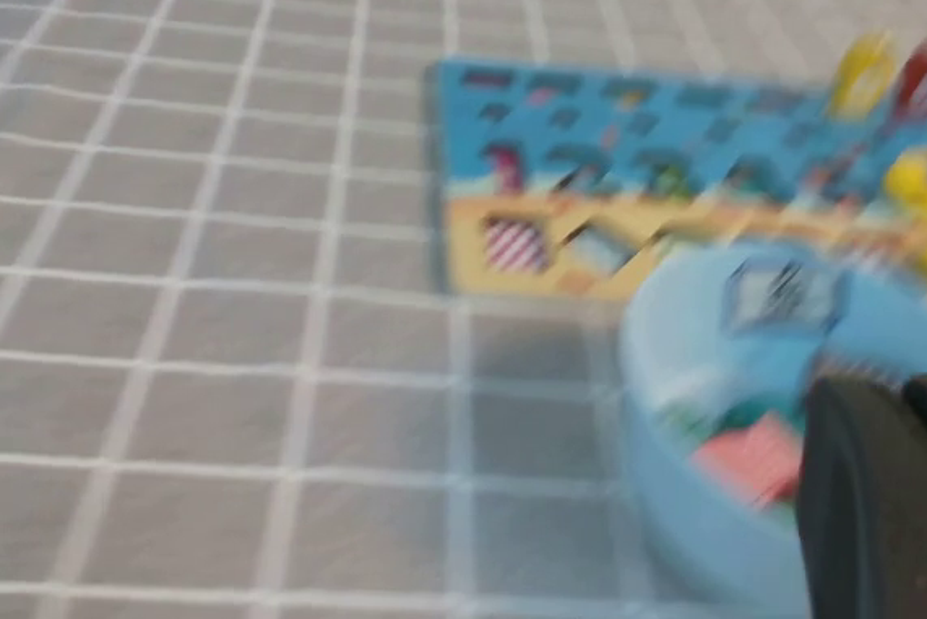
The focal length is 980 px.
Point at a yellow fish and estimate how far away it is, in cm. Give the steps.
Location: (864, 75)
Endpoints: (837, 67), (890, 84)
Size in pixels = √((890 - 837)² + (84 - 67)²) = 56 px
Physical size ≈ 2.7 cm
Distance from the camera = focal length · physical size / size in pixels = 980 · 2.7 / 56 = 47.2 cm
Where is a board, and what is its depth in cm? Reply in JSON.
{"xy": [487, 116], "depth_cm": 44.7}
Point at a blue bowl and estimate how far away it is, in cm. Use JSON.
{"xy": [681, 538], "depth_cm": 26.0}
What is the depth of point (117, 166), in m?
0.381
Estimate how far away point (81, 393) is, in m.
0.286
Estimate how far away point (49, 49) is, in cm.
44.6
